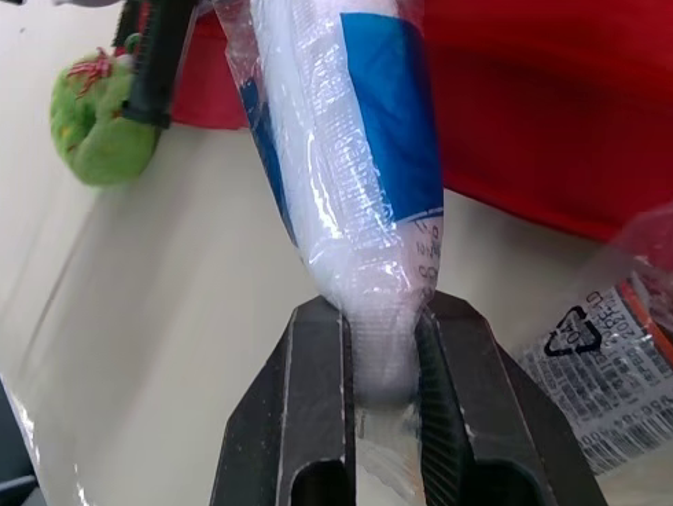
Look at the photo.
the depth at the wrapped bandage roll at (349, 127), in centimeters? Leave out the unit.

8.7

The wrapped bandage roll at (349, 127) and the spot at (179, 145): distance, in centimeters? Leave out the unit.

15.9

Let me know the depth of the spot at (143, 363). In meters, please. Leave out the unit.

0.209

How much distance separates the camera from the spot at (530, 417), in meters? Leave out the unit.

0.064

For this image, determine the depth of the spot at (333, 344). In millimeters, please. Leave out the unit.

71

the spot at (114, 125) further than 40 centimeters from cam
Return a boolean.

false

